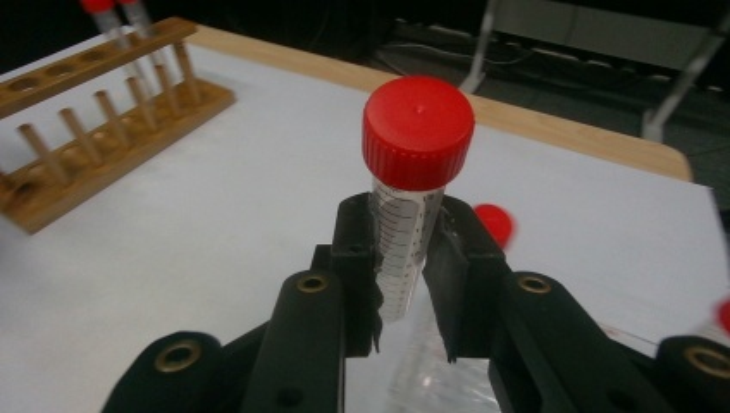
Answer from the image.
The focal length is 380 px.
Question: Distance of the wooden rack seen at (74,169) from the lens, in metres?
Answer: 0.333 metres.

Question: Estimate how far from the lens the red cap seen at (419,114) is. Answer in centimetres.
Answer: Somewhere near 5.6 centimetres.

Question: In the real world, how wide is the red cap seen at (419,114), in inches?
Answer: Approximately 0.6 inches.

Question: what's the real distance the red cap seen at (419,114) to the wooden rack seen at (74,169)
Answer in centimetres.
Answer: That's roughly 38.5 centimetres.

